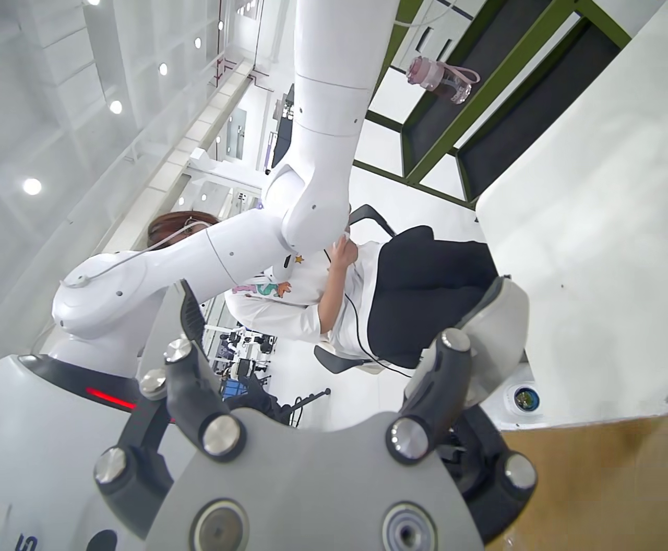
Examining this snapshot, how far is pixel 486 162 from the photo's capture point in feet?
3.094

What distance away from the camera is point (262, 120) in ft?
20.519

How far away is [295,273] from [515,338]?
0.739 metres

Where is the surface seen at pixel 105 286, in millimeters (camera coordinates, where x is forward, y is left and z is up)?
(276, 252, -26)

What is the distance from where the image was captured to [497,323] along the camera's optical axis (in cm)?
7.4

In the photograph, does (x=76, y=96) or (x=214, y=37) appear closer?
(x=76, y=96)

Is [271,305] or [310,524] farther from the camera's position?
[271,305]

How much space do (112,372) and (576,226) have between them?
0.545 meters

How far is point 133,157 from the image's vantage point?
14.980 ft

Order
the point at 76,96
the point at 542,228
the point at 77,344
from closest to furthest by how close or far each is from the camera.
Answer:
the point at 77,344, the point at 542,228, the point at 76,96

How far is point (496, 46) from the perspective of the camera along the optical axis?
2.056 ft

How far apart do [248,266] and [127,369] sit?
18.4cm

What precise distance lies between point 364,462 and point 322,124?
285mm

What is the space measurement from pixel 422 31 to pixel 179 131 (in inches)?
235.20

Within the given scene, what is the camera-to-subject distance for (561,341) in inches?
9.77

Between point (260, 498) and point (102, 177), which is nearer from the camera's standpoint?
point (260, 498)

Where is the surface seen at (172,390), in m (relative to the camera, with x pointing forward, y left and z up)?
(0.067, 0.042, -0.035)

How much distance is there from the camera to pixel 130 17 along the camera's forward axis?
3514mm

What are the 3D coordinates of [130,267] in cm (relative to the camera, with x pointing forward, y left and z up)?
(29.6, 23.7, -0.5)

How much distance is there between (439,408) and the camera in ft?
0.209

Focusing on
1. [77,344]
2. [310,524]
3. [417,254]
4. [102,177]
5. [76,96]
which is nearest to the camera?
[310,524]

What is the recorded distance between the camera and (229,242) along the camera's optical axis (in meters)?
0.328

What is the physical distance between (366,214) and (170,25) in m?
6.175
